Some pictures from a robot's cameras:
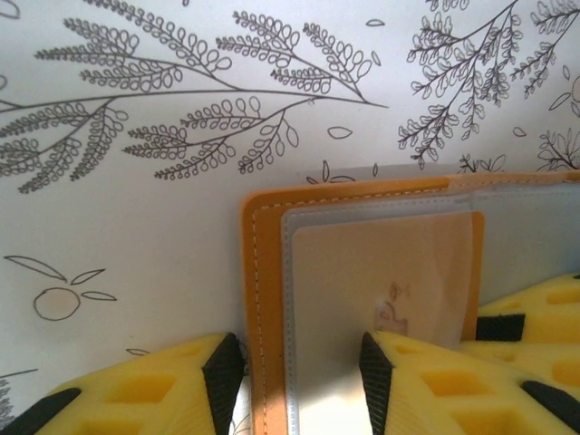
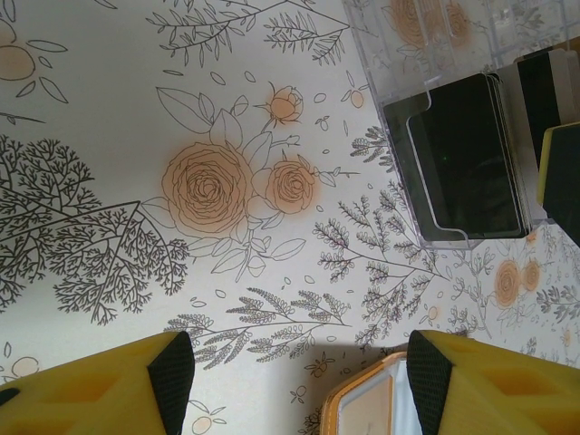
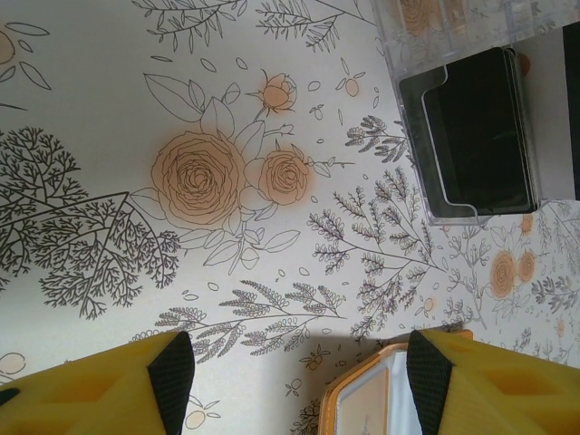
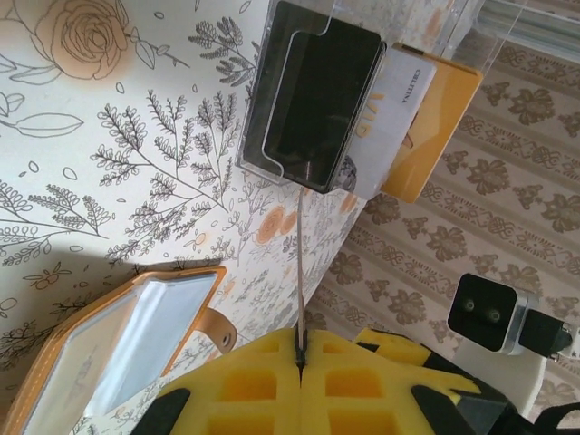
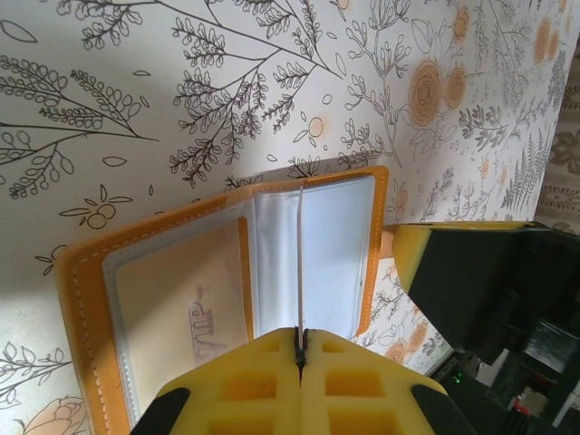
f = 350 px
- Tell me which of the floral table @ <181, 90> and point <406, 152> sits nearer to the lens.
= floral table @ <181, 90>
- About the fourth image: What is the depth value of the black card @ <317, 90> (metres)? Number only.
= 0.186
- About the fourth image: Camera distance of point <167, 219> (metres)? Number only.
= 0.193
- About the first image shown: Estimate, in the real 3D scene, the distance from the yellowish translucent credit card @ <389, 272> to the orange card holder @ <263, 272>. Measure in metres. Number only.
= 0.035
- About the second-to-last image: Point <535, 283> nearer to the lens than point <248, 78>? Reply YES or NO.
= NO
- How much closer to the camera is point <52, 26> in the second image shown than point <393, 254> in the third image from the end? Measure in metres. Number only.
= 0.094
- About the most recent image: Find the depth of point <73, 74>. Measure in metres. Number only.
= 0.093
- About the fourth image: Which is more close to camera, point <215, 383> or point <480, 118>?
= point <215, 383>
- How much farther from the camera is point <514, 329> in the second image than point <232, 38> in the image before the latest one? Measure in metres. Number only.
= 0.134
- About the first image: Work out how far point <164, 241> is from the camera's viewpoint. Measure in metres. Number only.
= 0.081
